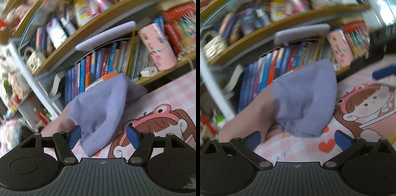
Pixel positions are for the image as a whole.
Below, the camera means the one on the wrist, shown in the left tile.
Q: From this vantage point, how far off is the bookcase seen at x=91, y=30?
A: approximately 40.1 centimeters
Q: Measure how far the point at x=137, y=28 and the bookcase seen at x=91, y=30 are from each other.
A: approximately 18.2 centimeters
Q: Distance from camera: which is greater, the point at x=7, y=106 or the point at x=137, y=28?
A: the point at x=7, y=106
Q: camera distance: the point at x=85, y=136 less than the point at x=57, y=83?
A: yes
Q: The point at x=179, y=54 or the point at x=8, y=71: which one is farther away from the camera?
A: the point at x=8, y=71
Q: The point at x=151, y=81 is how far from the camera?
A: approximately 36.9 centimeters
